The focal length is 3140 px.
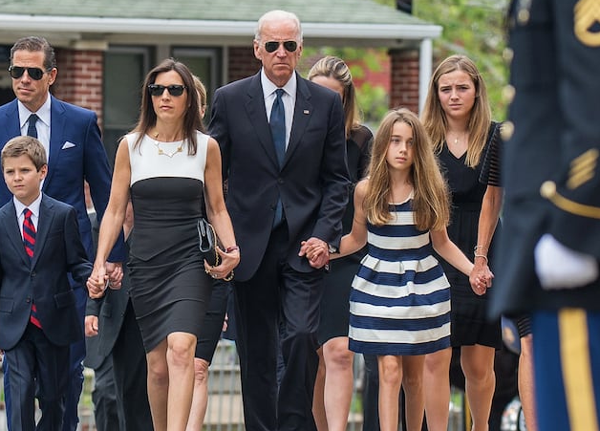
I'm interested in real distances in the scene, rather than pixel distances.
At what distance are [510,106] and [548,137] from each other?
1.00 feet

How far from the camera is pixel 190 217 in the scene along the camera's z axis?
17.0 meters

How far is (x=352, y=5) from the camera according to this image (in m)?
41.0

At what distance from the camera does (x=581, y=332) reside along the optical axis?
7.63 m

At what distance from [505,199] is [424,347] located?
9.36 metres

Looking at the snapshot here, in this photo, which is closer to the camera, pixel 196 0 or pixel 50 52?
pixel 50 52

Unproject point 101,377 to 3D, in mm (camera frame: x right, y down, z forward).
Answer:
(-1281, 1049, 20274)

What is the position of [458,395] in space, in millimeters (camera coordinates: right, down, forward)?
(1877, 2132, 37241)

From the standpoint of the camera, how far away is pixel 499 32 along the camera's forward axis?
63.5 m

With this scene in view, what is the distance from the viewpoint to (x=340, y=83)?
19.3m

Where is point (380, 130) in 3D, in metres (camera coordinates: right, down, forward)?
(0.46, -0.48, 17.75)

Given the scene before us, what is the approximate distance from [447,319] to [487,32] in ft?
151

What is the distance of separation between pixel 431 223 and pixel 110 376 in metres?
3.65

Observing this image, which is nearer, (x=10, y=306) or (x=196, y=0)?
(x=10, y=306)

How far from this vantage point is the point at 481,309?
17.9 m

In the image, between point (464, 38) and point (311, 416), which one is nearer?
point (311, 416)

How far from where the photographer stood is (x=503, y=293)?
7840 mm

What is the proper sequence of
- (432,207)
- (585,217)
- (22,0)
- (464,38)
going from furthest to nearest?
(464,38) > (22,0) > (432,207) > (585,217)

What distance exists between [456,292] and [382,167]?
99 cm

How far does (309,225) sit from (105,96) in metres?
24.6

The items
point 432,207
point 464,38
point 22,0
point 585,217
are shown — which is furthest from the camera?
point 464,38

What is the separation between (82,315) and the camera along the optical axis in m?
18.0

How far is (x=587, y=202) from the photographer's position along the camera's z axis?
7517mm
